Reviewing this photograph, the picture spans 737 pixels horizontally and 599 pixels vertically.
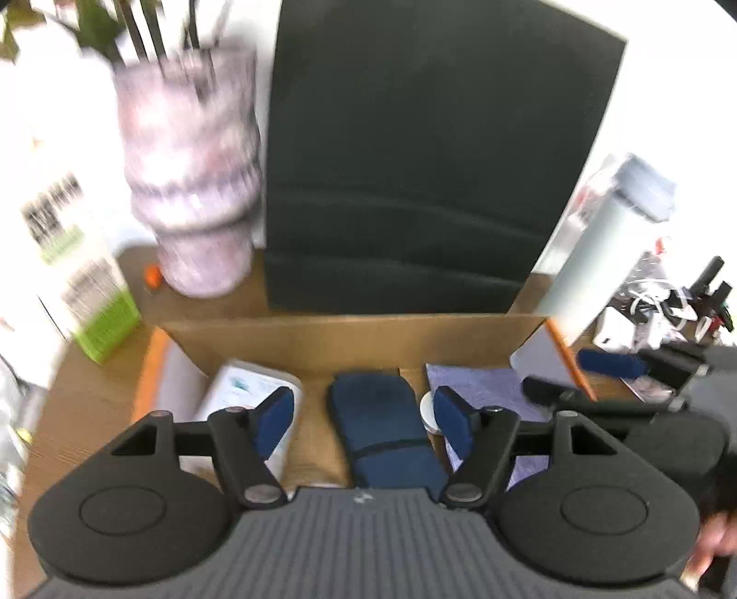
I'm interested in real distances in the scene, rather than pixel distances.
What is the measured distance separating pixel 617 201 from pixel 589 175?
0.490ft

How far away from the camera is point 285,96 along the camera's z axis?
0.199 m

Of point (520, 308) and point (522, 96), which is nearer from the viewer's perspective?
point (522, 96)

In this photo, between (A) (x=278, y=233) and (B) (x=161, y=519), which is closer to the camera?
(B) (x=161, y=519)

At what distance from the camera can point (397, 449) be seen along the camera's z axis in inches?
8.69

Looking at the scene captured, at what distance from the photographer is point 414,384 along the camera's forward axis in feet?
0.968

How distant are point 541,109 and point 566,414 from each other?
220 mm

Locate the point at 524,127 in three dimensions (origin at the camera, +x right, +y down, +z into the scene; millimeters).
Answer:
(119, -134, 210)

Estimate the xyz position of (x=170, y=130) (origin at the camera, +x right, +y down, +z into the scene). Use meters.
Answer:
(-0.138, -0.126, 0.192)

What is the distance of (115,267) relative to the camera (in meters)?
0.244

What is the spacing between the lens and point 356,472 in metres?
0.211

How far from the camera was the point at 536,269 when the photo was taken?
0.449 metres

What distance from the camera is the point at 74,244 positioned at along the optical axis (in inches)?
7.54

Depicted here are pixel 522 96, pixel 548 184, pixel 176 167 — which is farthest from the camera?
pixel 548 184

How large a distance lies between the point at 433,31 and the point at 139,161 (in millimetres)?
232

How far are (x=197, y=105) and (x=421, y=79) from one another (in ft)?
0.509

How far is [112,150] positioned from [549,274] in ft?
2.005

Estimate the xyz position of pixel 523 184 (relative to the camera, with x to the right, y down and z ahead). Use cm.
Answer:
(12.8, -10.0, 24.4)

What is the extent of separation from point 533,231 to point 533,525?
279 millimetres

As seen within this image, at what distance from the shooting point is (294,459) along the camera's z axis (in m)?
0.239

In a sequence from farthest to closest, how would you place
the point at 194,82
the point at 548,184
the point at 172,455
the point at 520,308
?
the point at 520,308 > the point at 548,184 > the point at 194,82 > the point at 172,455

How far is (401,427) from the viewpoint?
234 mm

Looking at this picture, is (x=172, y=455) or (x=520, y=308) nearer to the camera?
(x=172, y=455)
